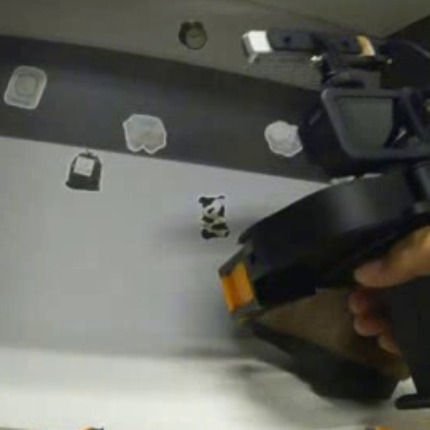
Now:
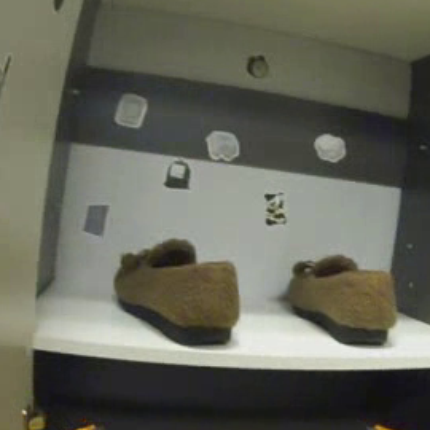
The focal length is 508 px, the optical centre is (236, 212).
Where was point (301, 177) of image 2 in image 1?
[247, 176]
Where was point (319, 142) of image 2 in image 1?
[270, 131]
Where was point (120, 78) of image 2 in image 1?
[13, 46]
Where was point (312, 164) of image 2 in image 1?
[261, 160]
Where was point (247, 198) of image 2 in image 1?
[177, 203]
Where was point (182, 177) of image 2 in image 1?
[90, 175]
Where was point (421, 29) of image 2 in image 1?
out of view
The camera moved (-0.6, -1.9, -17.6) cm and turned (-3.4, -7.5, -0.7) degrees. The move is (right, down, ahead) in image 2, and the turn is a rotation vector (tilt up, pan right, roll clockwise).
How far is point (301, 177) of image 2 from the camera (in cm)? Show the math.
In image 1: (247, 176)
Lens distortion: too large to triangulate
Depth ≈ 69.8 cm
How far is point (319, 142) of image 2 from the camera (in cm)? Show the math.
In image 1: (270, 131)
Lens distortion: too large to triangulate
Depth ≈ 69.9 cm
